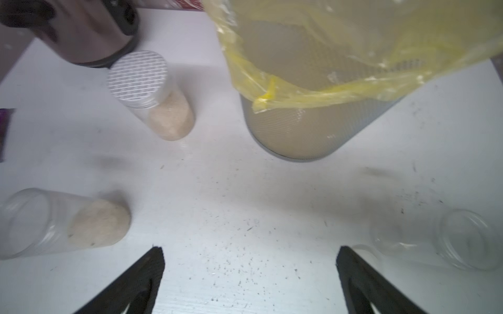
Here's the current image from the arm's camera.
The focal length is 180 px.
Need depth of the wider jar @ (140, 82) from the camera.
23.9 cm

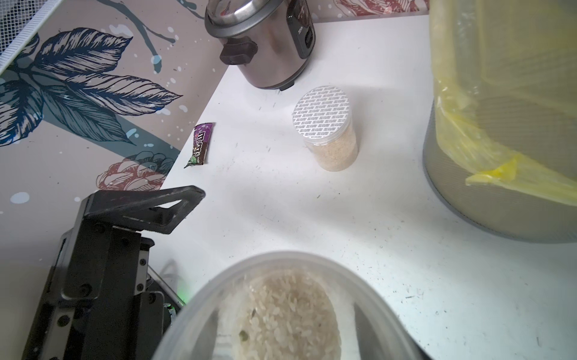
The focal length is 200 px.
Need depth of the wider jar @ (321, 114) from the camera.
28.5 cm

